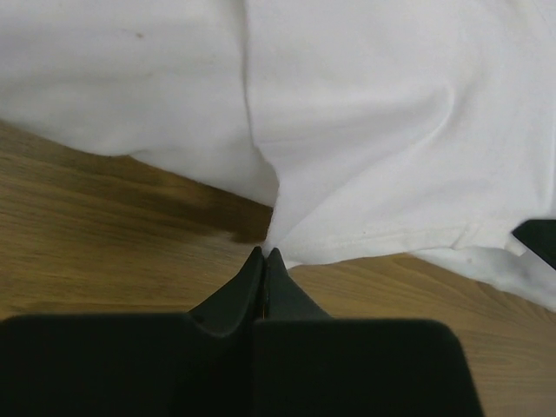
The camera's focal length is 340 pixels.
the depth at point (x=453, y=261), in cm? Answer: 22.0
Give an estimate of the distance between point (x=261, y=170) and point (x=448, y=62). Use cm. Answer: 9.9
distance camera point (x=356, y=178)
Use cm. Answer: 15.8
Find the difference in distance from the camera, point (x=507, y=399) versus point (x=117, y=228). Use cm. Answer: 26.1
